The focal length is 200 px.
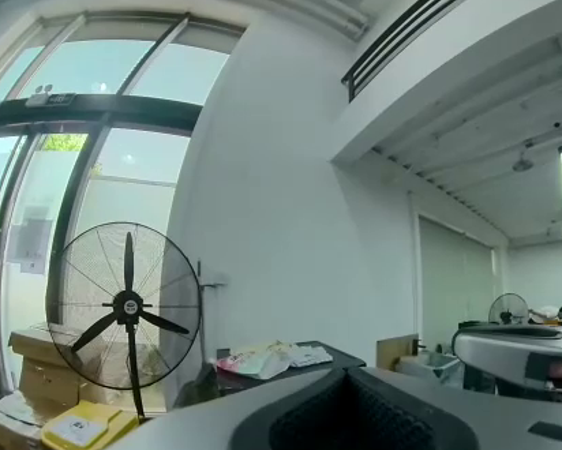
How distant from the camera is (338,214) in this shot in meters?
1.730

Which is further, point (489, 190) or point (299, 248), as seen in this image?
point (489, 190)

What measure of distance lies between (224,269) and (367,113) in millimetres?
1507

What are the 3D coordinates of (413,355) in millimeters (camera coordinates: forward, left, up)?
(1465, -1265, -1264)

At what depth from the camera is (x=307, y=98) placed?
196.8 centimetres

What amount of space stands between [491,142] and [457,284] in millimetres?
2243

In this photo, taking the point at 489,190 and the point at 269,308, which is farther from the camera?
the point at 489,190

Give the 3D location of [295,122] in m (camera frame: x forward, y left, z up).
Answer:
(1.835, -0.094, 0.921)

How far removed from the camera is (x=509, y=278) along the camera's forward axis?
9.706 ft

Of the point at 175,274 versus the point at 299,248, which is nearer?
the point at 175,274

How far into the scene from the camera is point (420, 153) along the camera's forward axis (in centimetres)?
183.9

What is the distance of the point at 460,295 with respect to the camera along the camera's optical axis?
236.4cm

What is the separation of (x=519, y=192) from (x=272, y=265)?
11.381 feet

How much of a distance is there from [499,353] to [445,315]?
317.1 cm

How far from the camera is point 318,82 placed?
2097mm

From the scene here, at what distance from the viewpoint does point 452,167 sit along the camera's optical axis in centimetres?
185.0

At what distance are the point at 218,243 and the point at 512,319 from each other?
4041 mm

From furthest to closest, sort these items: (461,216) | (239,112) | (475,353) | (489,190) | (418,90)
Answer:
1. (461,216)
2. (489,190)
3. (239,112)
4. (418,90)
5. (475,353)

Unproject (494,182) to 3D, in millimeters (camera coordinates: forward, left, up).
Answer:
(1797, -2631, 739)

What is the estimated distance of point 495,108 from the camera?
1.037 m

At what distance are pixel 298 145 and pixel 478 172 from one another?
6.934ft

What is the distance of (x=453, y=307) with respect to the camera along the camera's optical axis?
222.6 cm

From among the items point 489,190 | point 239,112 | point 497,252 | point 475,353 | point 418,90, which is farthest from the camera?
point 497,252
